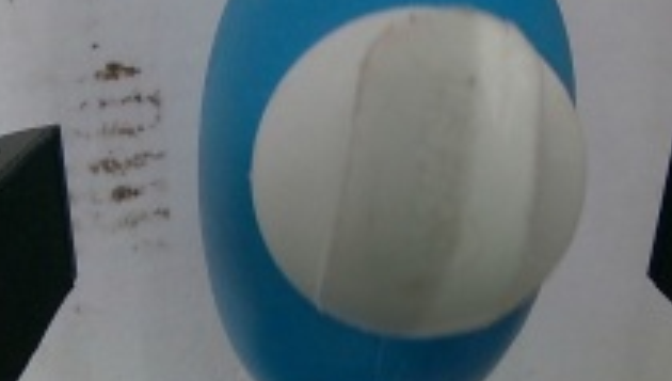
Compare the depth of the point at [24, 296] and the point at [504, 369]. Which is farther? point at [504, 369]
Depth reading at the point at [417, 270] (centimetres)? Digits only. 6.4
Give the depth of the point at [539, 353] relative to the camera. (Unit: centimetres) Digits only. 27.1
